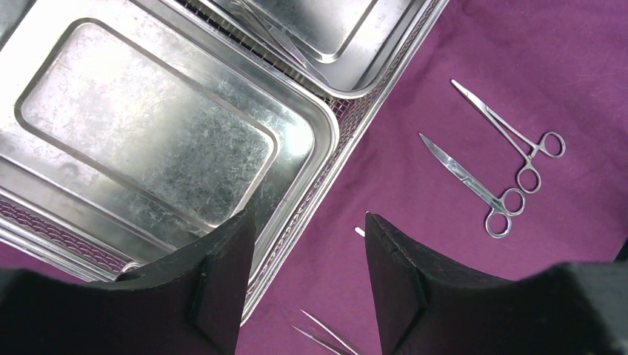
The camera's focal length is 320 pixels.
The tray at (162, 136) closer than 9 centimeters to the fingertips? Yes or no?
No.

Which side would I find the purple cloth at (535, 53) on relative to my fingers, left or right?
right

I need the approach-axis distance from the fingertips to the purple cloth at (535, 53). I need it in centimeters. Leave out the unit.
21.0

